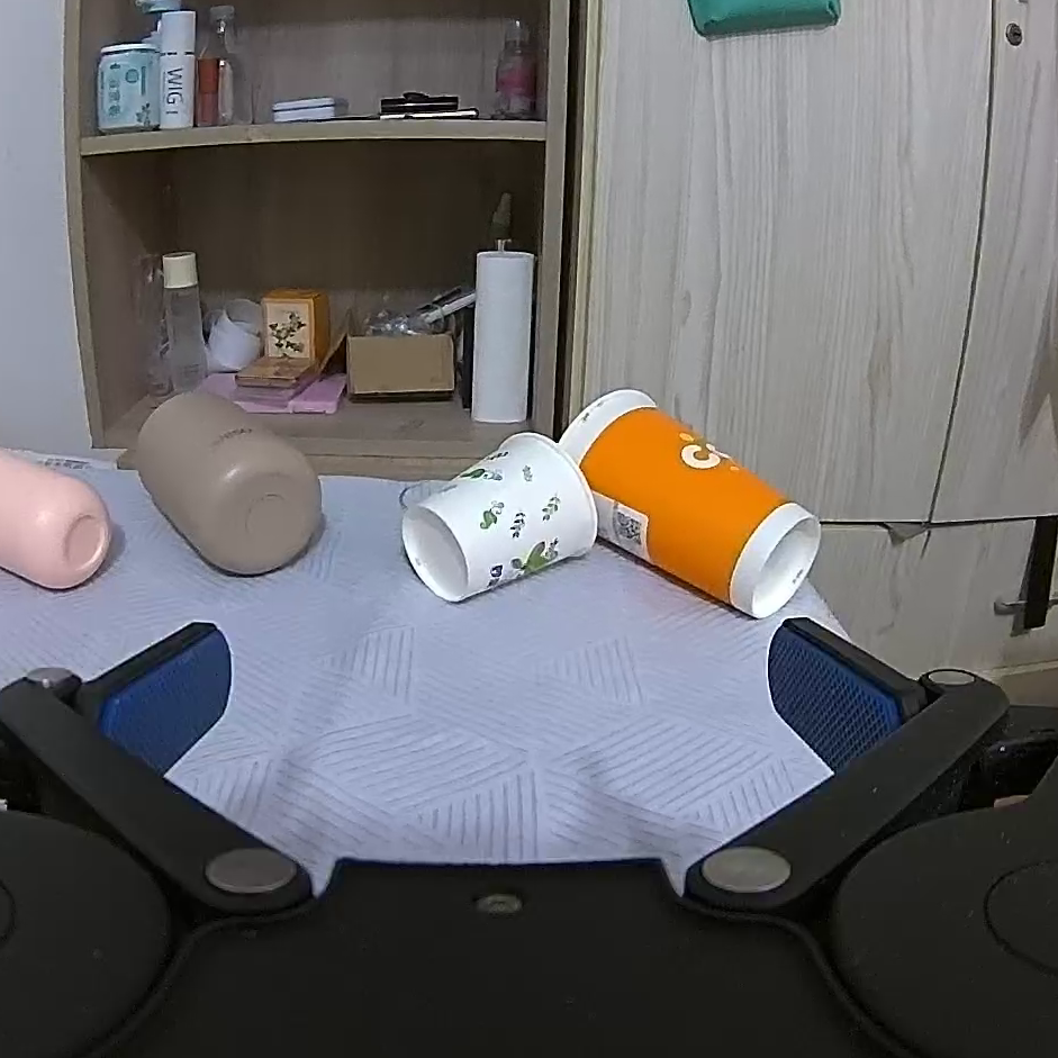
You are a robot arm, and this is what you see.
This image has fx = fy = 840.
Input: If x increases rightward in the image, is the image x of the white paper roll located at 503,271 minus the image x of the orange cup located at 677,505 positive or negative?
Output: negative
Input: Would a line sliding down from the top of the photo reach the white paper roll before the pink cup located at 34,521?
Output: yes
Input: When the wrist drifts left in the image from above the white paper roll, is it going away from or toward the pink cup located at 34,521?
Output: toward
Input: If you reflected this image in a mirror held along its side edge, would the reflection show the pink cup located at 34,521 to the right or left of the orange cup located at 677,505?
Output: right
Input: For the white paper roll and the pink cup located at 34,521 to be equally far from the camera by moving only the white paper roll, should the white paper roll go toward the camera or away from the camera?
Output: toward the camera
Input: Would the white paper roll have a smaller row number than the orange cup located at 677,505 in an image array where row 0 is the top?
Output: yes
